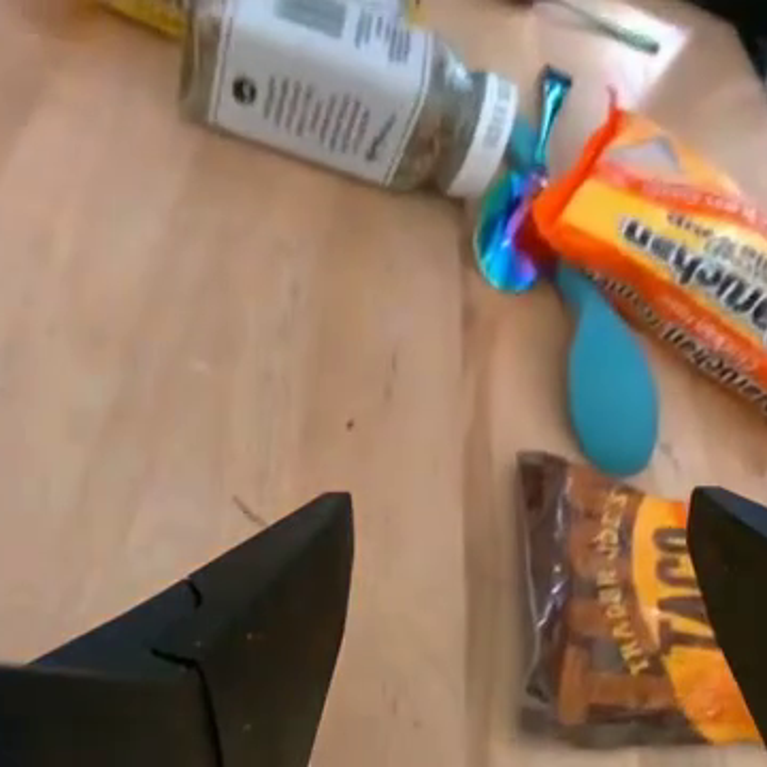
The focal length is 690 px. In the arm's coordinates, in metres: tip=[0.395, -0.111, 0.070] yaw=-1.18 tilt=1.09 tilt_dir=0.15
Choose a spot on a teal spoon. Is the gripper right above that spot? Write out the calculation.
Teal spoon: pixel (614, 384)
Where the gripper would land: (368, 648)
Gap right in the picture: about 0.071 m
Gap up in the picture: about 0.092 m
Picture right, in the arm's axes = (cos(yaw), sin(yaw)) = (cos(-1.18), sin(-1.18)) = (0.381, -0.925)
Picture up, in the arm's axes = (-sin(yaw), cos(yaw)) = (0.925, 0.381)
Move = gap right * picture right + gap up * picture up = 0.071 * (0.381, -0.925) + 0.092 * (0.925, 0.381) = (0.112, -0.031) m
Target = tip + move = (0.395, -0.111) + (0.112, -0.031) = (0.507, -0.142) m
Distance to move = sqrt(0.112^2 + (-0.031)^2) = 0.116 m
Lined up (within 0.02 m)? 0.116 >= 0.02, so no
